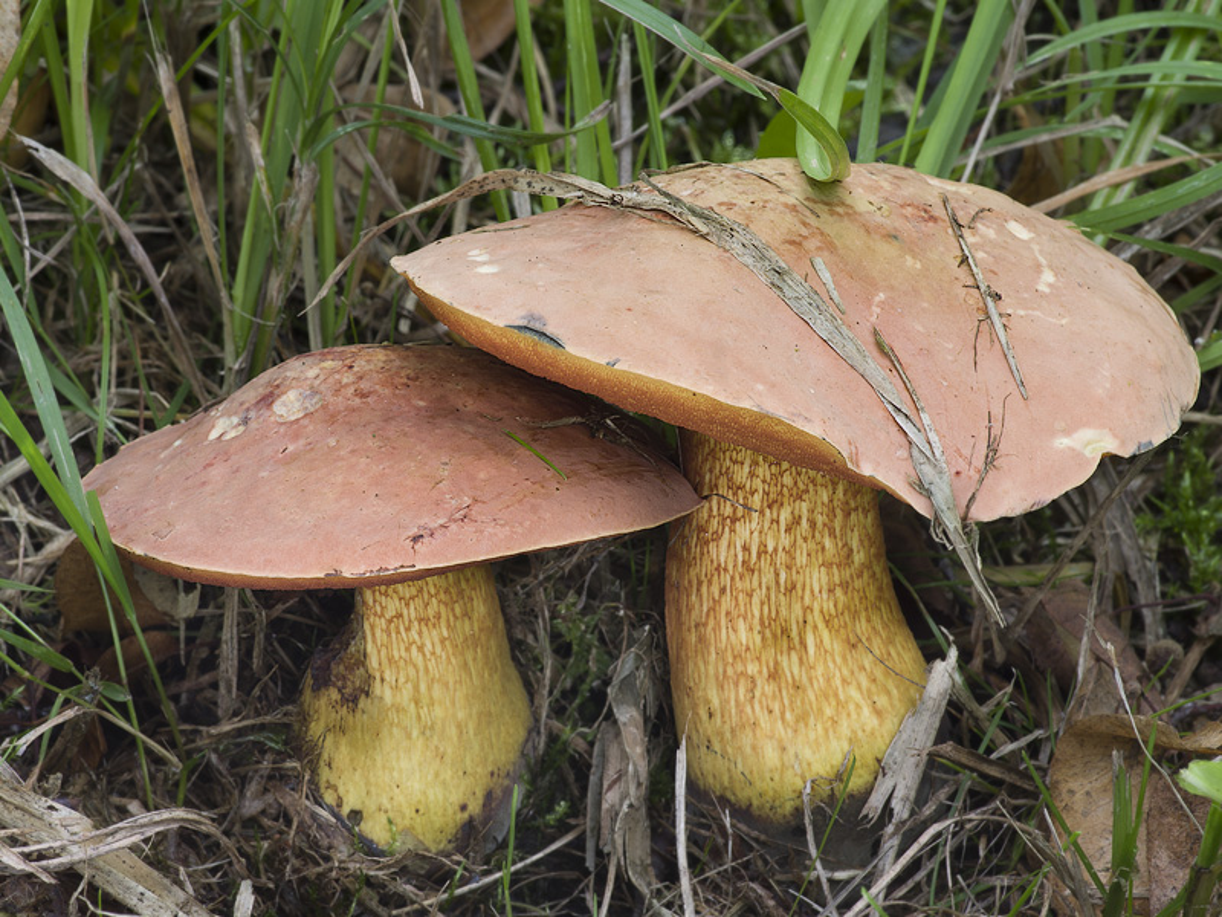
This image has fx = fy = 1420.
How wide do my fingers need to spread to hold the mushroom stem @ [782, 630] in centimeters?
About 3.9 cm, judging by the image.
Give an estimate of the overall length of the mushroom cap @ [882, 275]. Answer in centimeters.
Estimated 11.6 cm.
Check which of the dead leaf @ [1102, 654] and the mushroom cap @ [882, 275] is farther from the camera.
the dead leaf
